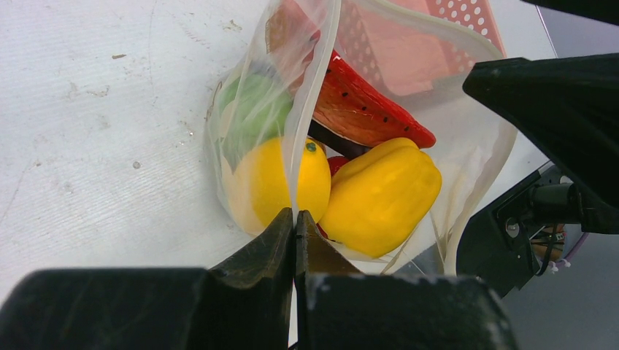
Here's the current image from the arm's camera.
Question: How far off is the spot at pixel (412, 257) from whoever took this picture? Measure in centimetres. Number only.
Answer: 41.0

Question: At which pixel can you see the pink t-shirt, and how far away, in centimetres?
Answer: no pink t-shirt in this image

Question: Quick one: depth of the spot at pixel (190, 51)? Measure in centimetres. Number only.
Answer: 33.5

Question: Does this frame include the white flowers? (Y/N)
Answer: N

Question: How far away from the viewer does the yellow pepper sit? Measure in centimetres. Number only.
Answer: 21.1

